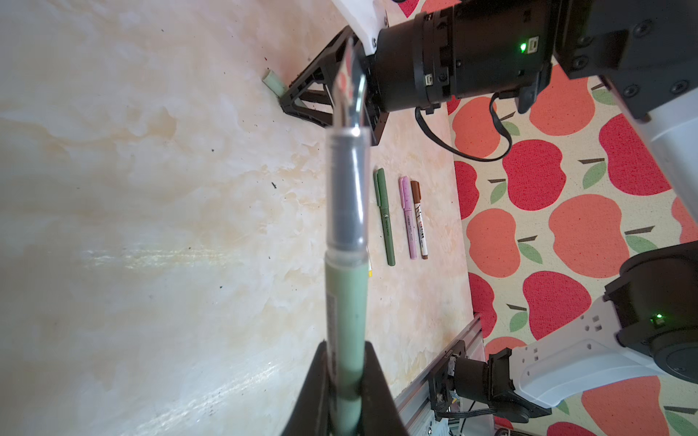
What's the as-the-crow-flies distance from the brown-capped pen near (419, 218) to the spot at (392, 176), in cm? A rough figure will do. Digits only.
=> 11
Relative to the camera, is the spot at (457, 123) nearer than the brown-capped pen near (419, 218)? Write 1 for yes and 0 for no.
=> 0
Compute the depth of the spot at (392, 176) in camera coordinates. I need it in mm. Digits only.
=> 416
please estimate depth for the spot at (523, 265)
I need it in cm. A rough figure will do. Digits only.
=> 67
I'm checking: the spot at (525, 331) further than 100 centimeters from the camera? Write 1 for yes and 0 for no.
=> 0
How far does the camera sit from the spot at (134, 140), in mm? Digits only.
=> 152
